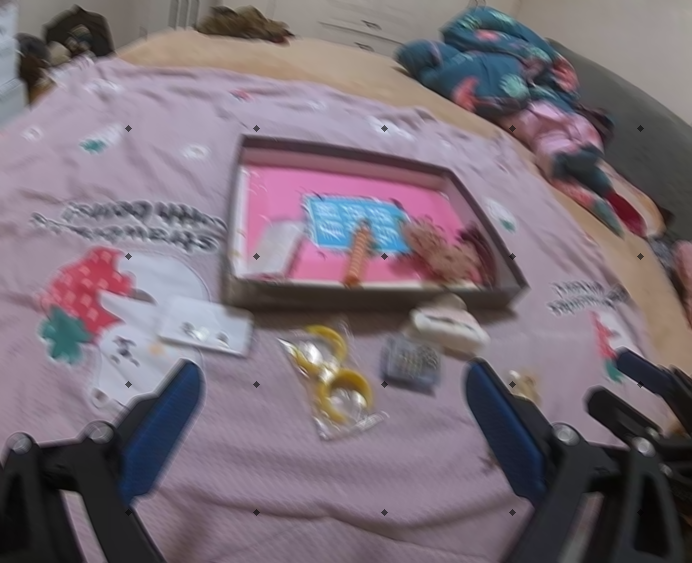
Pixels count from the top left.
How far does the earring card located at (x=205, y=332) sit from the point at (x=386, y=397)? Straight line: 13.7 centimetres.
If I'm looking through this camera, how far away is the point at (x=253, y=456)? About 17.0 centimetres from the camera.
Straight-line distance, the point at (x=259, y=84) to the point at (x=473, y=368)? Roughly 65.1 centimetres.
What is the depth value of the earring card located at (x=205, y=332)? It's 21.0 centimetres away.
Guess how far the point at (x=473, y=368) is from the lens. Around 10.6 centimetres.
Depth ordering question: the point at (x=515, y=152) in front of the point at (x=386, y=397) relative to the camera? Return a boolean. false
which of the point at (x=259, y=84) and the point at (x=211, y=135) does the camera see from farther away The point at (x=259, y=84) is further.
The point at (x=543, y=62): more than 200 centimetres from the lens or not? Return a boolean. false
